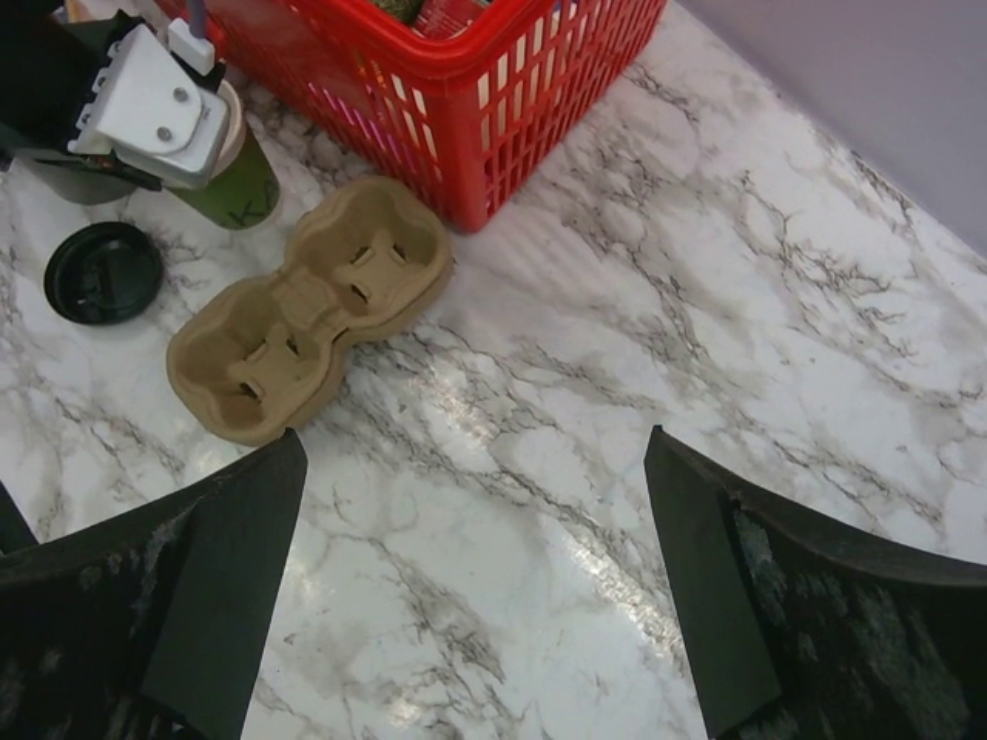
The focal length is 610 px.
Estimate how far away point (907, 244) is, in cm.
49.2
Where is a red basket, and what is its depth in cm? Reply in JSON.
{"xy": [457, 116], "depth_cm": 32.2}
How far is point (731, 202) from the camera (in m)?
0.51
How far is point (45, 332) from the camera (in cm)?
49.9
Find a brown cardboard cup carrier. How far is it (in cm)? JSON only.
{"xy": [258, 361], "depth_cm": 45.7}
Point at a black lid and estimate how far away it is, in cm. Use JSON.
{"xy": [104, 273], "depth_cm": 50.4}
